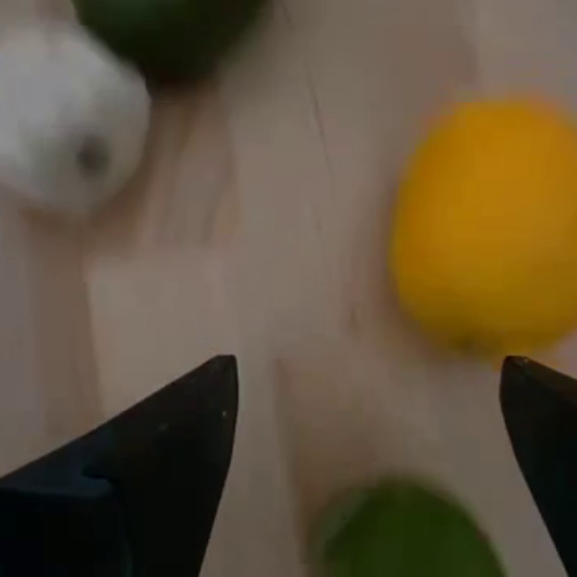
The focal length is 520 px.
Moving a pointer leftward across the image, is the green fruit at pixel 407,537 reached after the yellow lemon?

yes

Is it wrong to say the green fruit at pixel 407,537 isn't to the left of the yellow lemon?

yes

